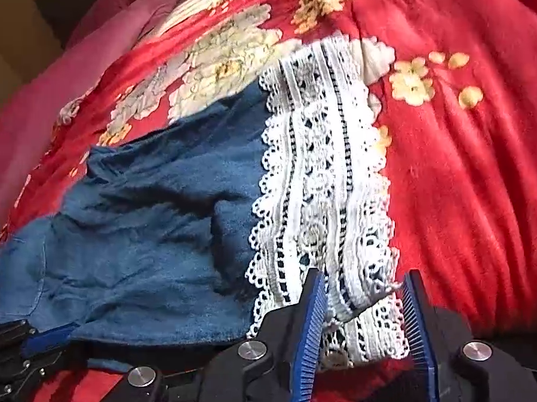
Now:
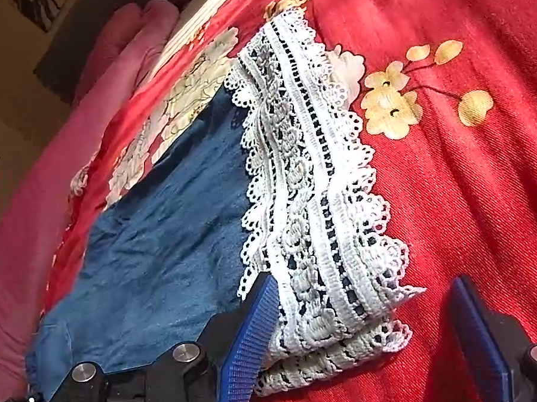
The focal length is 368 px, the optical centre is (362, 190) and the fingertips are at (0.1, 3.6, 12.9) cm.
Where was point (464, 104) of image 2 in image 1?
[463, 93]
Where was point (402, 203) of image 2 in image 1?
[411, 143]
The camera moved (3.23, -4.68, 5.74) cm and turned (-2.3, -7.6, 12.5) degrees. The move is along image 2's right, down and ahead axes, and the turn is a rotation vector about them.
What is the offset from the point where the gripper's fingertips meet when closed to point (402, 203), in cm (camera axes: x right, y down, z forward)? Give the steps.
In image 1: (411, 143)
Lens distortion: small
Corrected for the turn = (411, 143) rotated by (2.3, 7.6, -12.5) degrees = (448, 111)
Parallax in y = 111 - 203 = -92 px
Pixels from centre = 111 - 190 = -79 px
Depth = (focal length × move down - pixels from centre × move ahead) / parallax = (368 × (-4.68) - (-79) × 5.74) / (-92) = (-1722.24 - (-453.46)) / (-92) = -1268.78 / (-92) = 13.8 cm
Right of the camera = (x - centre x) × depth / focal length = (402 - 362) × 13.8 / 368 = 1.5 cm
Down from the camera = (y - centre y) × depth / focal length = (203 - 190) × 13.8 / 368 = 0.5 cm
From the fingertips = (right, down, depth) - fingertips = (1.5, 0.5, 13.8) - (0.1, 3.6, 12.9) = (1.4, -3.1, 0.9) cm
Would the fingertips close on that exact spot? no
